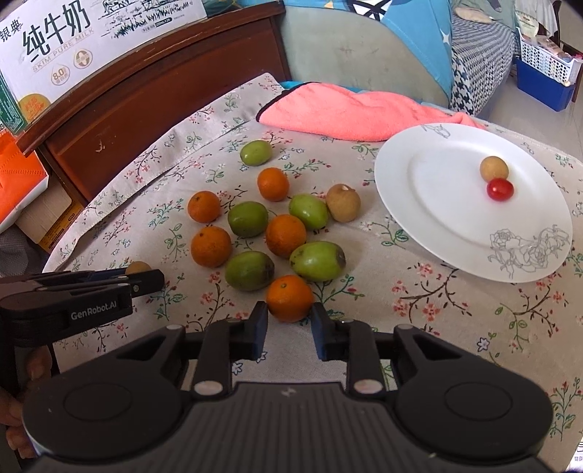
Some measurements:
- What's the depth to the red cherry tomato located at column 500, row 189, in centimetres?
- Approx. 18.0 centimetres.
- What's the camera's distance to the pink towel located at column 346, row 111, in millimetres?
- Approx. 294 millimetres.
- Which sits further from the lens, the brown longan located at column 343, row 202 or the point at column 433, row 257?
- The brown longan located at column 343, row 202.
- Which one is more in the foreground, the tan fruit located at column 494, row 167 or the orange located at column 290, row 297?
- The orange.
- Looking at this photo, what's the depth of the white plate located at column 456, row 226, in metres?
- Approx. 0.187 metres.
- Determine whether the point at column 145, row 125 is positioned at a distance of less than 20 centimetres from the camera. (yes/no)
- No.
